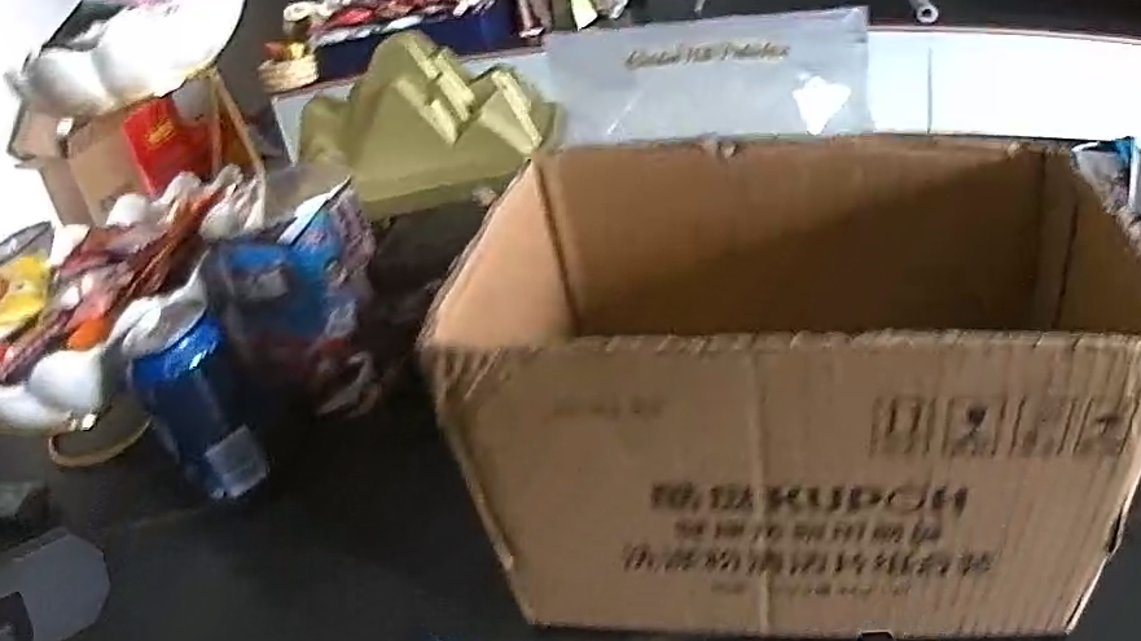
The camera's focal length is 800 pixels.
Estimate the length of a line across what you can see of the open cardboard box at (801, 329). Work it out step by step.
Physical size ≈ 20.8 cm
Opposite edges: (801, 136), (801, 639)
Apparent size = 639 - 136 = 503 px
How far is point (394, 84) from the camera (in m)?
0.469
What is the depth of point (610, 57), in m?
0.463
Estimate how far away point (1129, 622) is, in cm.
28.8
